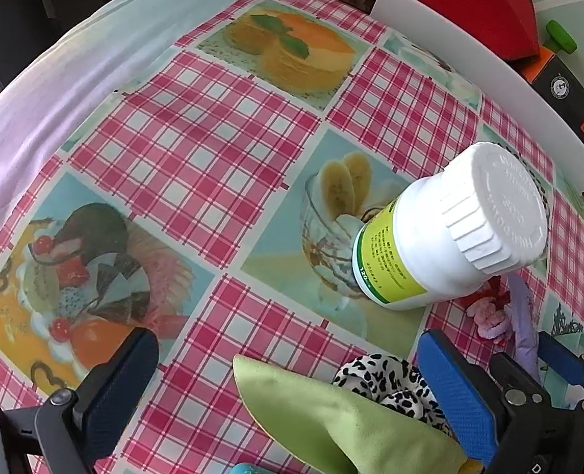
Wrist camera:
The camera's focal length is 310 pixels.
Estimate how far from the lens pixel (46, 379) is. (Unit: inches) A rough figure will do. Roughly 5 in.
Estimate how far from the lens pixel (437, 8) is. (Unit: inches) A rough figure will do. Roughly 11 in.
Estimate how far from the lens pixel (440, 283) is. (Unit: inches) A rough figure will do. Roughly 5 in.
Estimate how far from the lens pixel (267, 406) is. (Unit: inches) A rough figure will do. Roughly 5 in.
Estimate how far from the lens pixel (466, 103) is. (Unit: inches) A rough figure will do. Roughly 10 in.
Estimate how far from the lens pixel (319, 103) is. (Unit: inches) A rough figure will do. Roughly 8 in.
